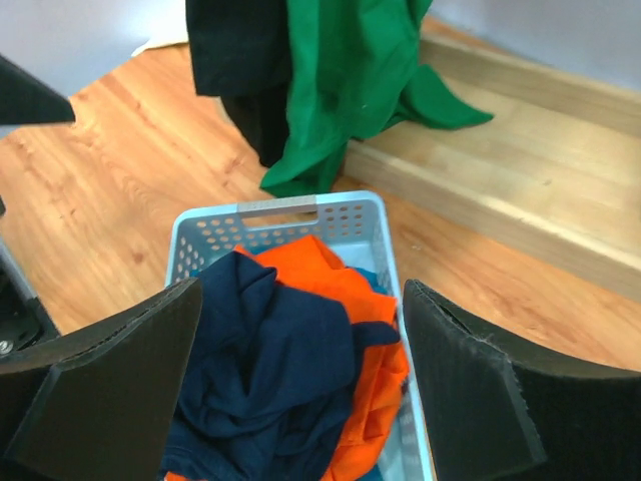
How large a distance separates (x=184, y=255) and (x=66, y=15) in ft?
1.65

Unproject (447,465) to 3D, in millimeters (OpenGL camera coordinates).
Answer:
(34, -59, -101)

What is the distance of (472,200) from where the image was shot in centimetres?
41.2

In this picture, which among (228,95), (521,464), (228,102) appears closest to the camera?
(521,464)

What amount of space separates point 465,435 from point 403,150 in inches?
17.88

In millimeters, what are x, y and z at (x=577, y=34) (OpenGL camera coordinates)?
(358, 280, -532)

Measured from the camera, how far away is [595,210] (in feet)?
1.45

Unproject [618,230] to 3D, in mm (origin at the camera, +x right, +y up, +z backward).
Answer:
(333, 8, -427)

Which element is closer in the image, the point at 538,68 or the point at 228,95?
the point at 228,95

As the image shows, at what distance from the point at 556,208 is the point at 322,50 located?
0.35 m

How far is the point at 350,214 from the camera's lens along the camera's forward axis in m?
0.41

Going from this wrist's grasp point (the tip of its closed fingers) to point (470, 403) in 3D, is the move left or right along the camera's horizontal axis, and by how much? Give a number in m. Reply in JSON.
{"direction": "right", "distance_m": 0.041}

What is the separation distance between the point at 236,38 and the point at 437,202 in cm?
30.7

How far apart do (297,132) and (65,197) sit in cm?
44.1

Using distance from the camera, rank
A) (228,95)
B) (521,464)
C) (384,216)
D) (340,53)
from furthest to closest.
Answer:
(384,216) > (340,53) > (228,95) > (521,464)

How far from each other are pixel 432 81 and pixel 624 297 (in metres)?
0.34

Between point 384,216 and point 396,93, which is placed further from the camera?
point 384,216

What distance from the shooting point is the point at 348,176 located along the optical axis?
496mm

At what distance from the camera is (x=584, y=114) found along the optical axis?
0.50m

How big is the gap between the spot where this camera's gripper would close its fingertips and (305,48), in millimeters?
131

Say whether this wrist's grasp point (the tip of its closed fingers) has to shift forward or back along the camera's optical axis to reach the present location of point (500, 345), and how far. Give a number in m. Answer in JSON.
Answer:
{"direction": "back", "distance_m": 0.065}

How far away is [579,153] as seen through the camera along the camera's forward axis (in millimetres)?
480

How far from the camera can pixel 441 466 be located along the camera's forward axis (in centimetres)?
10.6

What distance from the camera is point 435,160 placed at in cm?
49.6

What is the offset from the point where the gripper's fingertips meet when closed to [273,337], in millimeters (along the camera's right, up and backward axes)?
(-21, -43, -95)

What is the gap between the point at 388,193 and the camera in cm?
48.2
